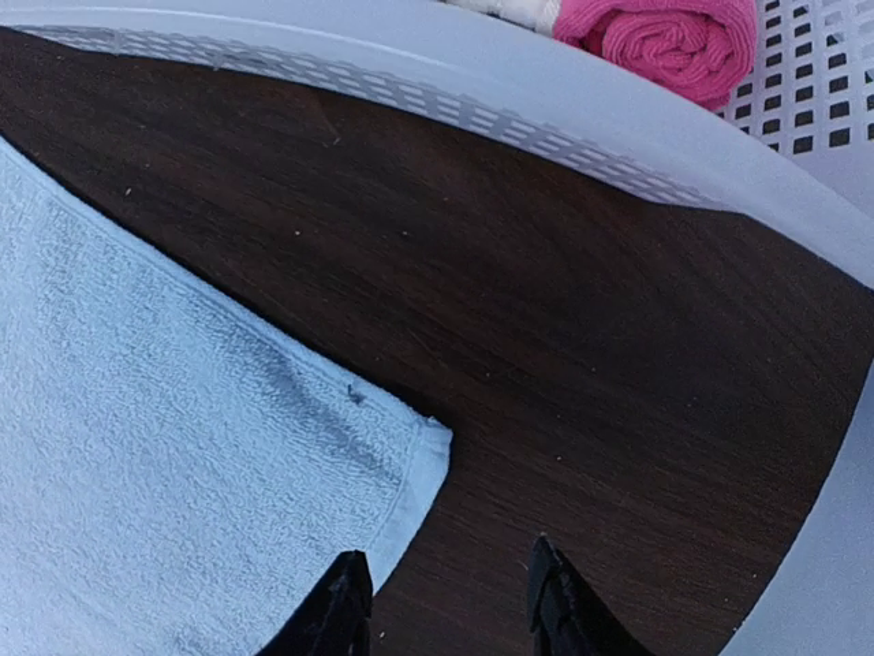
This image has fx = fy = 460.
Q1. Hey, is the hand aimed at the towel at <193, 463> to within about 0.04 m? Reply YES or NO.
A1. NO

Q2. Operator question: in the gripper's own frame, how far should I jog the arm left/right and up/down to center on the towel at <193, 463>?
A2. 98 mm to the left and 24 mm down.

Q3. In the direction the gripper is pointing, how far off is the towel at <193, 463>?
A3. Roughly 58 mm.

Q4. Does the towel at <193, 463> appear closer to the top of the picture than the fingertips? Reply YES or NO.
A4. YES.

